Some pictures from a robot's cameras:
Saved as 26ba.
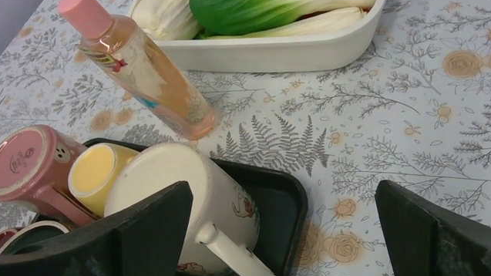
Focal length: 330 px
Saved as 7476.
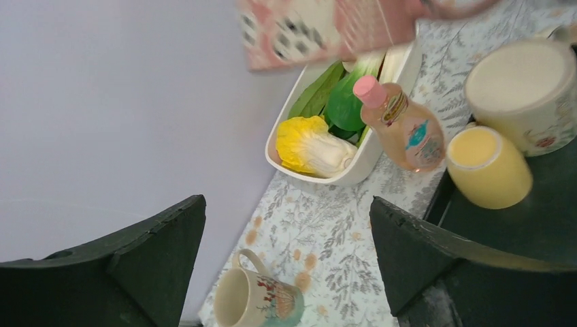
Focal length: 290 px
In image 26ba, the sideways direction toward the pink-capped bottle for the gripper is left.
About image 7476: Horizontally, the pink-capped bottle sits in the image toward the right.
